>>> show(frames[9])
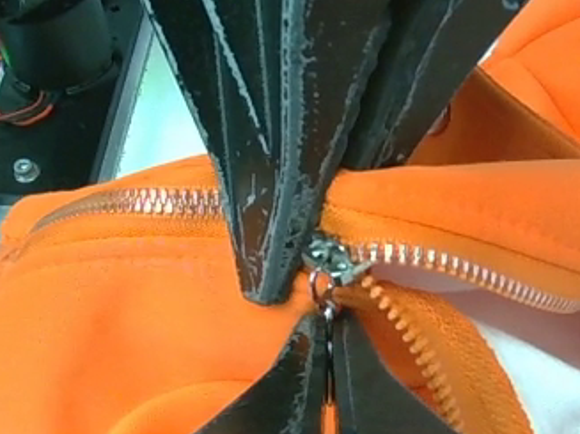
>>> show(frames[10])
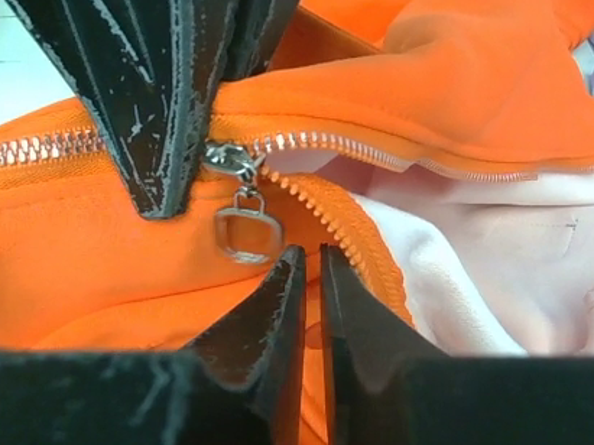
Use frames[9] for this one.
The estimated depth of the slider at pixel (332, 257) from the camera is 5.0 in.
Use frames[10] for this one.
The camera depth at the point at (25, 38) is 14.9 in.
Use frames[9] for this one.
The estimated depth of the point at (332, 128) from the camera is 4.5 in.
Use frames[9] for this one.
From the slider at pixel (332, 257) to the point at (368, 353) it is 0.8 in.
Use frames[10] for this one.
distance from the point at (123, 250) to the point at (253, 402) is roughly 3.7 in
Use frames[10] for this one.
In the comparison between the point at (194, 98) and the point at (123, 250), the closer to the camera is the point at (194, 98).
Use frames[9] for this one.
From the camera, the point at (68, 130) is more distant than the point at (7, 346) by 8.8 in.
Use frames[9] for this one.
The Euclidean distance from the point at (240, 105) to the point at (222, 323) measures 2.2 in.
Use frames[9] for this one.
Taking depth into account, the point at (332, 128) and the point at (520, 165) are 1.6 in apart.
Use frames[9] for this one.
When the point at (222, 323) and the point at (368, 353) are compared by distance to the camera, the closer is the point at (368, 353).
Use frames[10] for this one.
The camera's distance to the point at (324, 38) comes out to 6.3 in.
